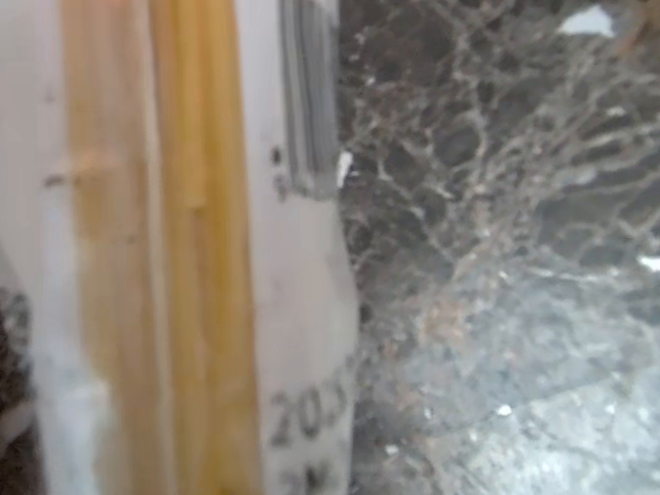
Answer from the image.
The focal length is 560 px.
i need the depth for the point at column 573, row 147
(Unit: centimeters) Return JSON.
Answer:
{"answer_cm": 10.9}
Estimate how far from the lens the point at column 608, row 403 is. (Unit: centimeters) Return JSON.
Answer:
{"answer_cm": 11.3}
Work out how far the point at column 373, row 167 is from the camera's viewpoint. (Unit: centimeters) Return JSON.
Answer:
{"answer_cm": 10.7}
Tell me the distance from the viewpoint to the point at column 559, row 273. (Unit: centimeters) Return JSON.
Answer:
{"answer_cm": 11.1}
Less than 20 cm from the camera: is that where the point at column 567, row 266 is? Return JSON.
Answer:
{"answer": true}
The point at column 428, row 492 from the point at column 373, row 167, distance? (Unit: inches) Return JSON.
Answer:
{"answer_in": 2.1}
